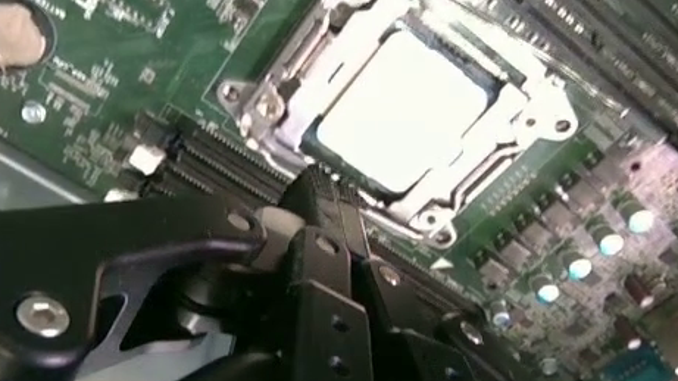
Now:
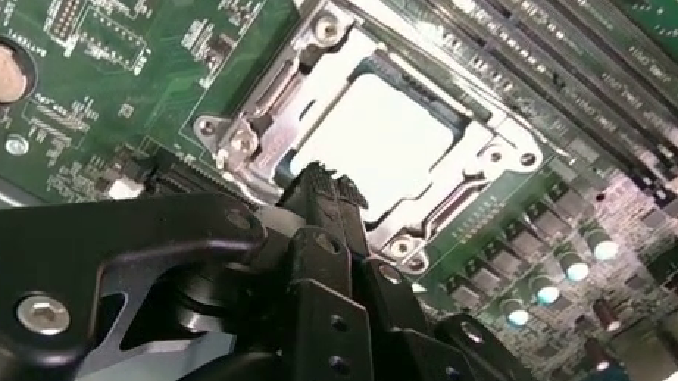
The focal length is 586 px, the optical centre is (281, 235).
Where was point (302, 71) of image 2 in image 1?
[332, 31]
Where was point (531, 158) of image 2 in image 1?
[566, 124]
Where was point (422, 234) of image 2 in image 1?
[451, 205]
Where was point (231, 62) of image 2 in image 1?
[258, 23]
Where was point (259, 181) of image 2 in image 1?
[284, 150]
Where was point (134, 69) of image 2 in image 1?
[157, 32]
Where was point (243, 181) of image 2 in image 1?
[267, 150]
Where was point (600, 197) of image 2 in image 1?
[636, 166]
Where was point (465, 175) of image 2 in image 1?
[497, 143]
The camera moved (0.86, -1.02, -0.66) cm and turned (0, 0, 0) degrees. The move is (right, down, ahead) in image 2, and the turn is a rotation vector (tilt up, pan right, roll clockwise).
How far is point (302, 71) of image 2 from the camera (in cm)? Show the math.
Same point in image 1: (332, 31)
Lens distortion: small
Without the rotation = (332, 31) rotated by (0, 0, 0) degrees = (332, 31)
Disparity in y = 31 − 71 = -40 px
Pixels from centre = 31 − 235 = -204 px
Depth = (focal length × move down − pixels from centre × move ahead) / disparity = (586 × (-1.02) − (-204) × (-0.66)) / (-40) = (-597.72 − 134.64) / (-40) = -732.36 / (-40) = 18.3 cm
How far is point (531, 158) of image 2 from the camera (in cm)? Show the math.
Same point in image 1: (566, 124)
Lens distortion: small
Without the rotation = (566, 124) rotated by (0, 0, 0) degrees = (566, 124)
Disparity in x = 566 − 531 = 35 px
Pixels from centre = 566 − 281 = 285 px
Depth = (focal length × move right − pixels from centre × move ahead) / disparity = (586 × 0.86 − 285 × (-0.66)) / 35 = (503.96 − (-188.1)) / 35 = 692.06 / 35 = 19.8 cm
